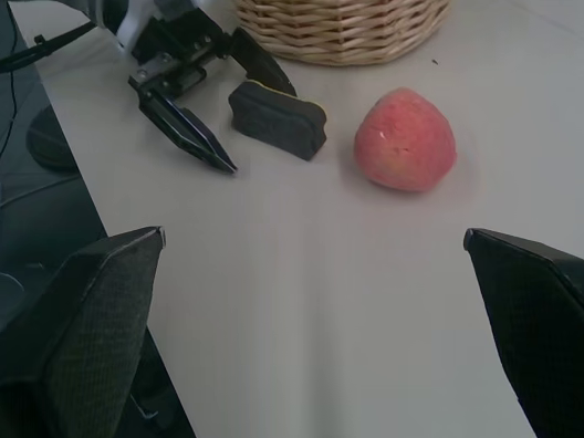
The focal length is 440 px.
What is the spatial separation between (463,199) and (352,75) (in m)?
0.143

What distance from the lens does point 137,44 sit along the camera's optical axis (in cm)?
29.2

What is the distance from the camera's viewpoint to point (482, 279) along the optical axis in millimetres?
97

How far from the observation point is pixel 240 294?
0.263 metres

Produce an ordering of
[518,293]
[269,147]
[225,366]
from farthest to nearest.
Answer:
[269,147]
[225,366]
[518,293]

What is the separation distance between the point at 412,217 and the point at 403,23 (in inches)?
6.20

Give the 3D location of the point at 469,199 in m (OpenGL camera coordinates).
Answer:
(0.113, 0.012, -0.280)

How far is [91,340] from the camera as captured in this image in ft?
0.212

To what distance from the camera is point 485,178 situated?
0.945ft

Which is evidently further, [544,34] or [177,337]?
[544,34]

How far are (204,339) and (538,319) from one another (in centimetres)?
20.5

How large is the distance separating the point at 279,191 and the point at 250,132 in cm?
5.5

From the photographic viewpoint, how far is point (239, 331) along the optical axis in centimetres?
25.1

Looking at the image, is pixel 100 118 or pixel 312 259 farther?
pixel 100 118

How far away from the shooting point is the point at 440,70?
0.351 meters

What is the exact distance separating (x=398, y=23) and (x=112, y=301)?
1.055 feet

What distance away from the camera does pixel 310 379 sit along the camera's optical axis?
232 millimetres

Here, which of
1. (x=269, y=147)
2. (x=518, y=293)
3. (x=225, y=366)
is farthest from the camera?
(x=269, y=147)

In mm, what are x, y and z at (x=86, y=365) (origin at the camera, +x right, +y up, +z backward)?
(-30, -21, -63)

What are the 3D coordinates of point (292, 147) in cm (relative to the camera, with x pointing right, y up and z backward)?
(0.0, 5.0, -30.7)

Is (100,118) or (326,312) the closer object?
(326,312)

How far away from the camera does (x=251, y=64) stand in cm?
33.5

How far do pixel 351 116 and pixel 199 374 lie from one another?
210 millimetres
